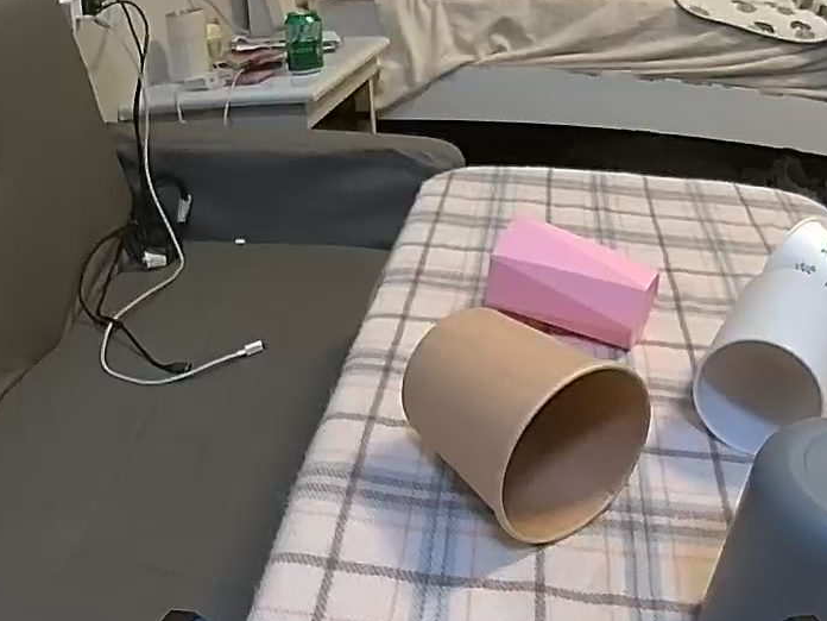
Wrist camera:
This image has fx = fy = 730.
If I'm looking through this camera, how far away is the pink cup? approximately 43.0 cm
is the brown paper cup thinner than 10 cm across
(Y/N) Y
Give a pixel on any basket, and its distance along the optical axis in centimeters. basket not visible
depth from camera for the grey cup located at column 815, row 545 approximately 20.8 cm
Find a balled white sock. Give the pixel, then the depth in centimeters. balled white sock not visible
